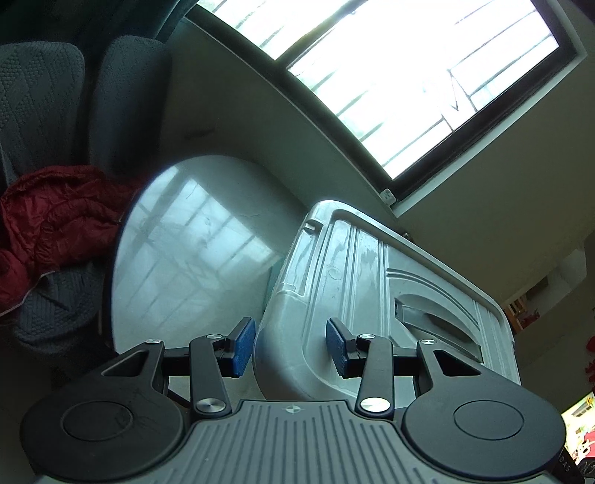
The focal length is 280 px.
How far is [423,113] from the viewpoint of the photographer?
37.94 inches

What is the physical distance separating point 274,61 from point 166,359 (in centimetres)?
108.8

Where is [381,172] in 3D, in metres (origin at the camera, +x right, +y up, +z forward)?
(0.357, 0.348, 1.073)

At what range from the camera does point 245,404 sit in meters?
0.06

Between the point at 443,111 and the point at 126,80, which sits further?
the point at 443,111

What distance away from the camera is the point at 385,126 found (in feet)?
3.35

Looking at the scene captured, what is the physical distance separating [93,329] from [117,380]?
620mm

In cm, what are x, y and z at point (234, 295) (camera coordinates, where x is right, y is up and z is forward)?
(-9.8, -6.1, 44.8)

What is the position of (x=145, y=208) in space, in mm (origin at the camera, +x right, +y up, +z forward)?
(-239, 80, 403)

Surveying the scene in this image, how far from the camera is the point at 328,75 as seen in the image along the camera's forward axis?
933 millimetres

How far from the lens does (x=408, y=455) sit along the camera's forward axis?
4.3cm

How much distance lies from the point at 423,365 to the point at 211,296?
1.205 feet

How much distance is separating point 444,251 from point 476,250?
16.7 cm

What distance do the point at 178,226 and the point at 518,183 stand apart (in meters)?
1.23

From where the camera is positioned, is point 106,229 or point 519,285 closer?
point 106,229

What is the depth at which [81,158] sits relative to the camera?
57.6 cm

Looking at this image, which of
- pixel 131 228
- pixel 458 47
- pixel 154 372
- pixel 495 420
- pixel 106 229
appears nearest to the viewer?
pixel 495 420

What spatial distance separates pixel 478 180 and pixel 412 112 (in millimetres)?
384

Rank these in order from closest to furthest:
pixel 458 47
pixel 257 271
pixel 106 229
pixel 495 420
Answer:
pixel 495 420
pixel 257 271
pixel 106 229
pixel 458 47

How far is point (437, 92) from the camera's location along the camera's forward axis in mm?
900

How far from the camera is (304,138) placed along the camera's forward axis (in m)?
0.91

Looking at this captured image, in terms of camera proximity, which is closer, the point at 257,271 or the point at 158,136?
the point at 257,271

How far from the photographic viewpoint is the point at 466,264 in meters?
1.07
